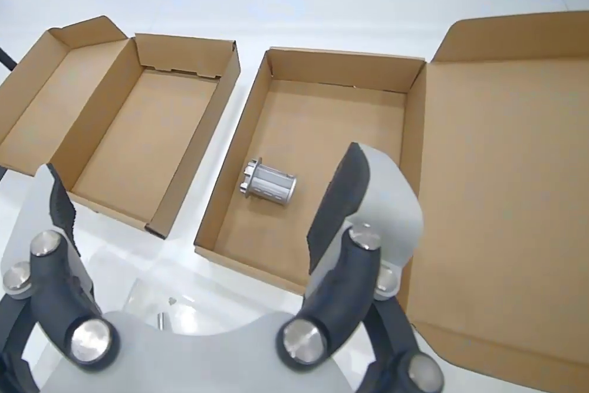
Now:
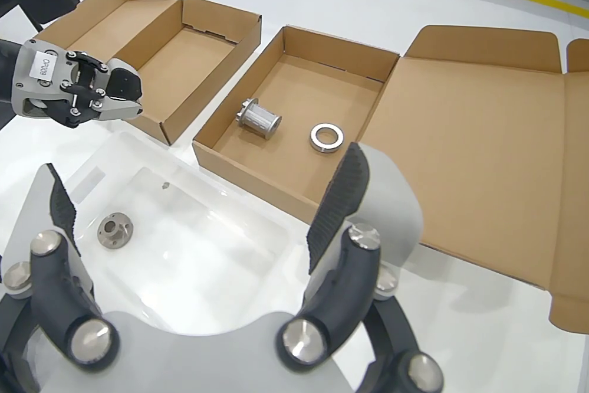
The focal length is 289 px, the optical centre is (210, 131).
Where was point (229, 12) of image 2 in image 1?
[194, 43]
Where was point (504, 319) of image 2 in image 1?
out of view
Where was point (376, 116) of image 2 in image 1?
[426, 160]
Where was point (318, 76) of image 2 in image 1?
[323, 101]
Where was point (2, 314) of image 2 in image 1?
on the gripper
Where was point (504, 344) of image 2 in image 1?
out of view
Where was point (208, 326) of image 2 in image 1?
out of view
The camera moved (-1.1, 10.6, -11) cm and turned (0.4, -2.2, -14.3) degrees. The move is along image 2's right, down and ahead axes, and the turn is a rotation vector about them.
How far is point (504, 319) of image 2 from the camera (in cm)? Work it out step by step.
In image 1: out of view, so can't triangulate
Depth ~ 29.4 cm
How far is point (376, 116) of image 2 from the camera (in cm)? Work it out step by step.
In image 1: (426, 160)
Lens distortion: too large to triangulate
Depth ~ 38.3 cm
